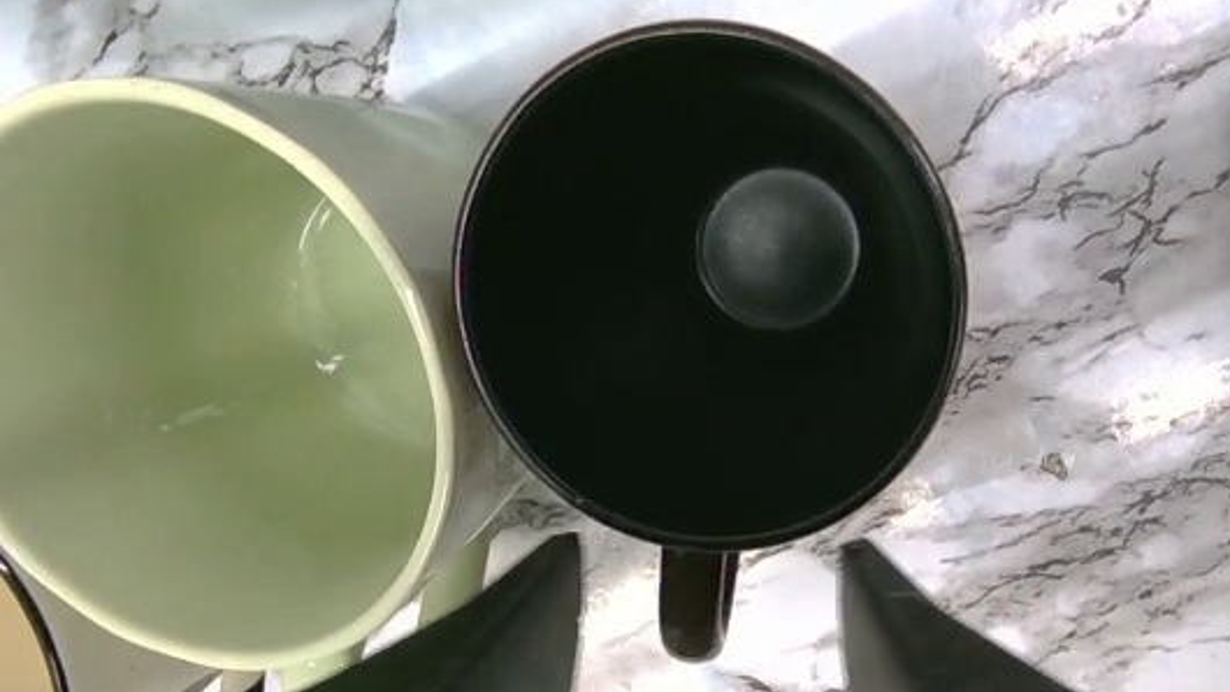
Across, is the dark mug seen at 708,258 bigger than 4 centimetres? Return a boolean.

True

